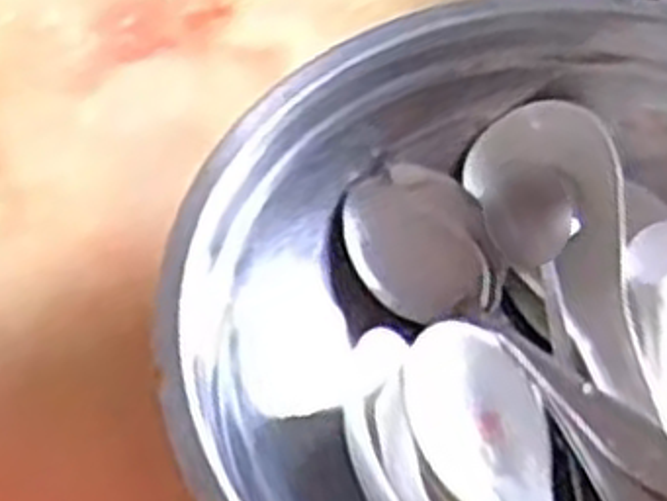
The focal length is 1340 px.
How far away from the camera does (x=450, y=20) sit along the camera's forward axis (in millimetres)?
472

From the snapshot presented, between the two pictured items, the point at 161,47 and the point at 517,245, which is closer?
the point at 517,245

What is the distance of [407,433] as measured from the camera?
0.408m

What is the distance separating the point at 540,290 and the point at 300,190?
0.089 metres

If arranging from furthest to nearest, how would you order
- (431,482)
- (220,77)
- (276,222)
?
(220,77), (276,222), (431,482)

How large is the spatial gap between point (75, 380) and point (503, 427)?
0.144 metres

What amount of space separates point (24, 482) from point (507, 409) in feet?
0.506

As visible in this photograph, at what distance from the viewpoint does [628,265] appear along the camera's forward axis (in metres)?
0.445

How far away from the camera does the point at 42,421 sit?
448 millimetres

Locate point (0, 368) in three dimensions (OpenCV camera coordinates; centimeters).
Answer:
(-11.1, 4.0, 46.4)

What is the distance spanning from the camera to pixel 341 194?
47.7 cm

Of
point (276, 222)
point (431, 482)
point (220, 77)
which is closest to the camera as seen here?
point (431, 482)

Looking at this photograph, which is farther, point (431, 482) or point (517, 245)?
point (517, 245)

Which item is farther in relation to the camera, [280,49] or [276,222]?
[280,49]

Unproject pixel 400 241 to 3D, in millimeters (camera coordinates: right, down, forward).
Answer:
(23, -3, 459)

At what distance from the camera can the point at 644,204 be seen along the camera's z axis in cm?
48.5

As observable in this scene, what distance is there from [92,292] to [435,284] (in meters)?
0.121

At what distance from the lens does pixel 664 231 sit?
17.96 inches

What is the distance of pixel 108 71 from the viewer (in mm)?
551

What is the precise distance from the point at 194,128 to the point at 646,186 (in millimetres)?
175

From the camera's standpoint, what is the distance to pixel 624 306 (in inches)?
17.16

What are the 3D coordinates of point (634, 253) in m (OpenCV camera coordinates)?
(0.103, 0.001, 0.451)
